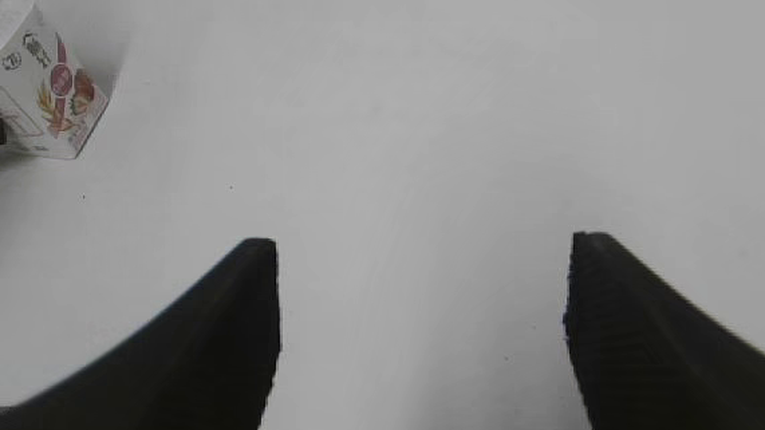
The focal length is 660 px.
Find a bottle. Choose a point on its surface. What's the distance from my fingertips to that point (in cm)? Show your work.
Where the fingertips would meet: at (425, 285), depth ~ 12.1 cm
Bottle: at (47, 97), depth ~ 38.8 cm
Forward = object depth - fingertip depth = 38.8 - 12.1 = 26.7 cm
Right of the fingertips ~ -22.4 cm
Down from the fingertips ~ -5.5 cm
Total distance = sqrt(forward**2 + right**2 + down**2) = sqrt(26.7**2 + (-22.4)**2 + (-5.5)**2) = 35.3 cm
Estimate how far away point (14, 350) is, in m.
0.348
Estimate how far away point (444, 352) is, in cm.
33.0
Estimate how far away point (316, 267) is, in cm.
36.4
